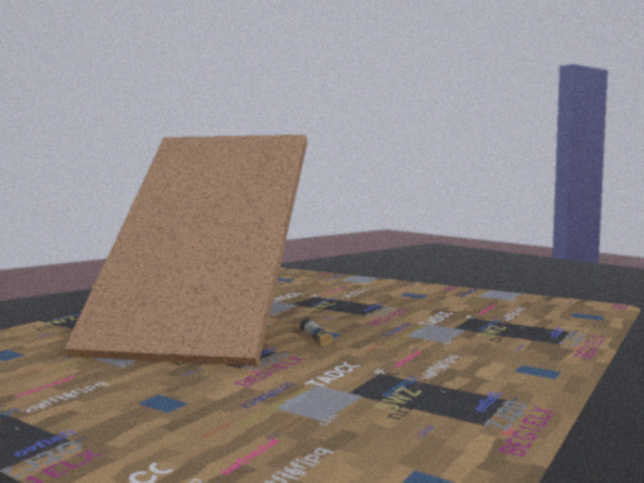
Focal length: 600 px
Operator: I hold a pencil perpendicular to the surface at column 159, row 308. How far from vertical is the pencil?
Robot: 41°
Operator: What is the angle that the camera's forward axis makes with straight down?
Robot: 83°
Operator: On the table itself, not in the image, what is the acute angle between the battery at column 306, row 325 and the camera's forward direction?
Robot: 20°
